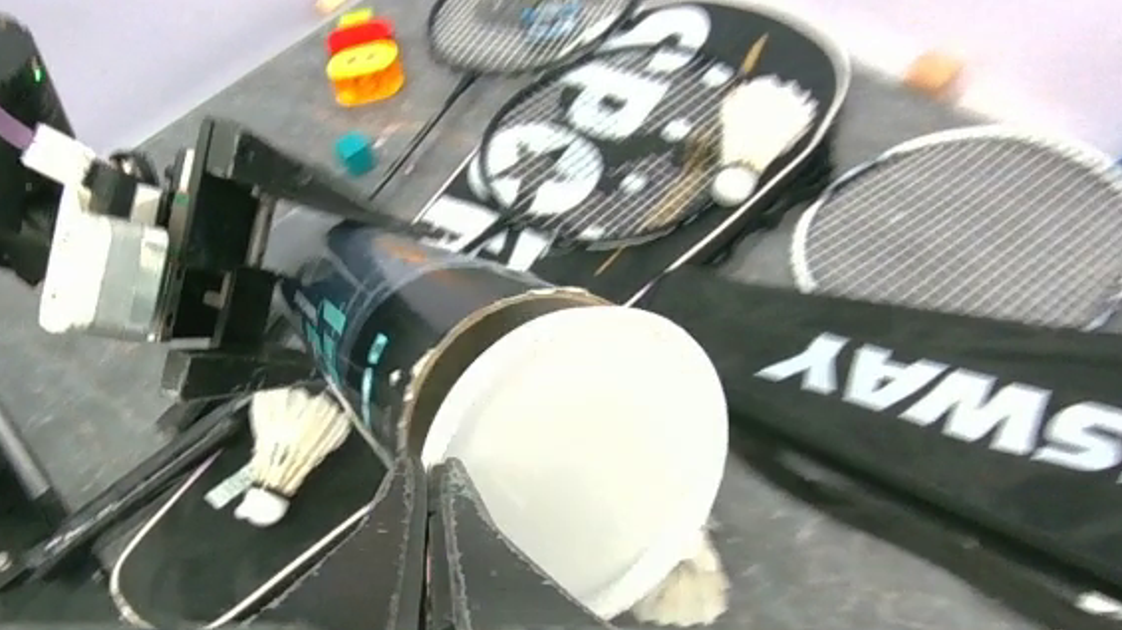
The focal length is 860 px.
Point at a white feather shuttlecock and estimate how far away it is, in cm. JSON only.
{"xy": [767, 110], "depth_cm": 61.1}
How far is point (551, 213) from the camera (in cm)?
66.0
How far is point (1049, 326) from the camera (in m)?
0.519
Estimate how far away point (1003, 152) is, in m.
0.630
